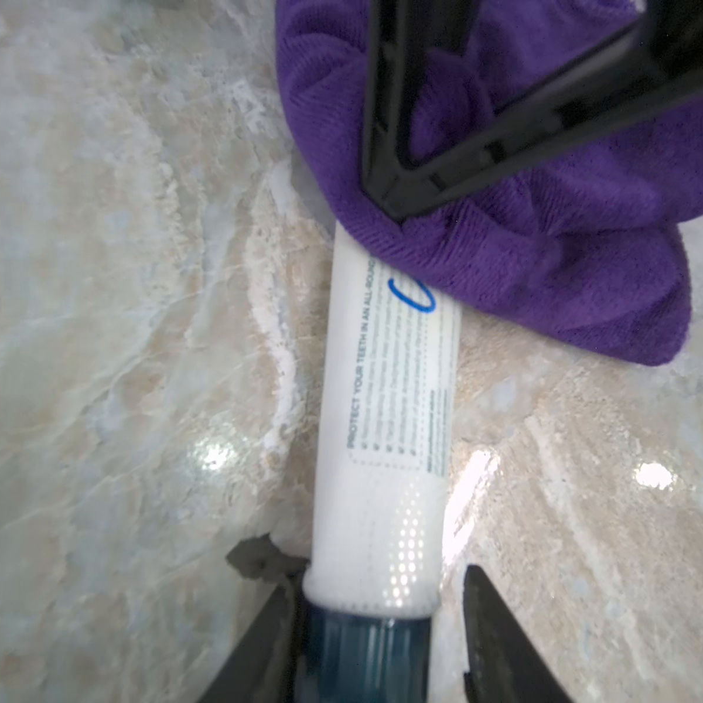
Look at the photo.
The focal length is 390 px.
How far to the left or right of where the gripper is pointing is the bunched purple cloth @ [550, 242]?
[A] 0.046 m right
[B] 0.046 m left
Answer:
[A]
How far ahead of your fingertips is the bunched purple cloth @ [550, 242], counting only the way the gripper faces?
[A] 0.024 m
[B] 0.114 m
[C] 0.053 m
Answer:
[C]
